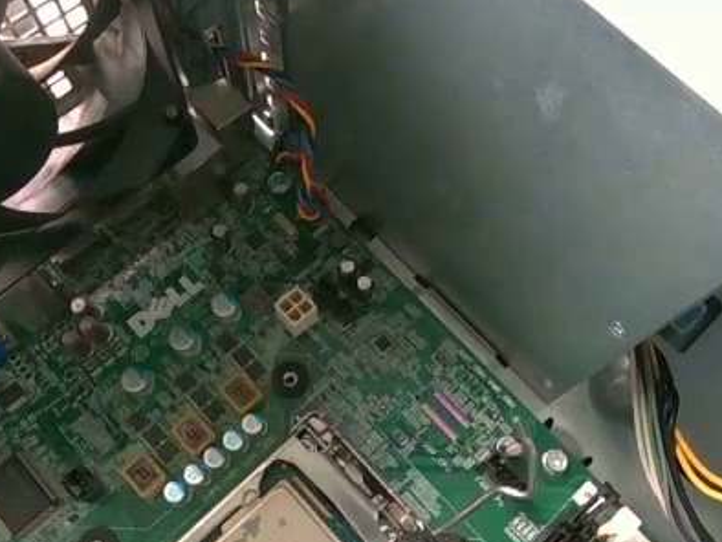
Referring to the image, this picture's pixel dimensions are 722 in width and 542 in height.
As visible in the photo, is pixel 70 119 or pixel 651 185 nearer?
pixel 651 185

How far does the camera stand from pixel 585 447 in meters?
0.238

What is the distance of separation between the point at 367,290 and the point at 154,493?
0.090 meters

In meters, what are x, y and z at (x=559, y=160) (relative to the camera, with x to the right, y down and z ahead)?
(0.041, -0.023, 0.148)

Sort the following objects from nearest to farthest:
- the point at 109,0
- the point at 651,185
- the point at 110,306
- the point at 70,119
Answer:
1. the point at 651,185
2. the point at 109,0
3. the point at 70,119
4. the point at 110,306

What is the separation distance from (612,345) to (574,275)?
2.3 centimetres

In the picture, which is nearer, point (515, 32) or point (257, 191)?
point (515, 32)

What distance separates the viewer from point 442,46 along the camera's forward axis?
154 millimetres

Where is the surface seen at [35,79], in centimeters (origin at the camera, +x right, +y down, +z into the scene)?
(-6.7, -3.9, 15.2)

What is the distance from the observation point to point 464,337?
9.69 inches

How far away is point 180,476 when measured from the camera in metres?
0.222

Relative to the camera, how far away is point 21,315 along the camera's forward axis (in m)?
0.232

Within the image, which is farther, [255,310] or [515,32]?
[255,310]

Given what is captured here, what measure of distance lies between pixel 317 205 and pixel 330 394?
0.067 meters

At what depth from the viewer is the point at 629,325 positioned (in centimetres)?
16.9

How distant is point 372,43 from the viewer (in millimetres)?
176

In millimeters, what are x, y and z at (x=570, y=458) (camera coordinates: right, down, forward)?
(67, 60, 227)

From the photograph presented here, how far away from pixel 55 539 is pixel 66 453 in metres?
0.025

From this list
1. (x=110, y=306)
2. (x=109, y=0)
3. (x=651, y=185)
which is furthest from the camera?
(x=110, y=306)

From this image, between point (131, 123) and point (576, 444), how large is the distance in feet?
0.556

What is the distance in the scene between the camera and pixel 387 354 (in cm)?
23.8

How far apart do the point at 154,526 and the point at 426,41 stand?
0.521ft

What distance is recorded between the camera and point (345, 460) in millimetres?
221
